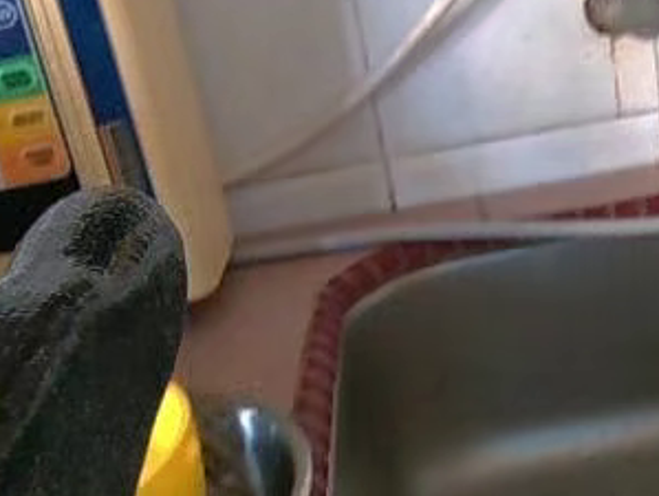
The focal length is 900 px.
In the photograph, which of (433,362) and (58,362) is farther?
(433,362)

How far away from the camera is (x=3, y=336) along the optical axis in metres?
0.074

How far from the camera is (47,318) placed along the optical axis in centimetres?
7.5

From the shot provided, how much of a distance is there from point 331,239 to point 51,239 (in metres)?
0.464

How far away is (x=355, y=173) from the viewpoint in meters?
0.606

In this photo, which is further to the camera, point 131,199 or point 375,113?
point 375,113

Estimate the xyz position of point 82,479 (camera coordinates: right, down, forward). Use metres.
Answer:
(-0.020, 0.019, 0.077)

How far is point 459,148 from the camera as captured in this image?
0.599m

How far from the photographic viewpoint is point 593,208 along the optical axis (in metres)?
0.542

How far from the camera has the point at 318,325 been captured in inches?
18.11

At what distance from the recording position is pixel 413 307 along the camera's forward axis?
20.54 inches

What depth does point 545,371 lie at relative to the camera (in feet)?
1.780

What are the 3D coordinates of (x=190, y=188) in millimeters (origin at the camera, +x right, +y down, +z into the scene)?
(-72, -32, 467)

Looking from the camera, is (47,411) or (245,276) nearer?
(47,411)

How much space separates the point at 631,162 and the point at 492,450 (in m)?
0.221

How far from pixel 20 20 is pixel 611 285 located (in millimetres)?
353
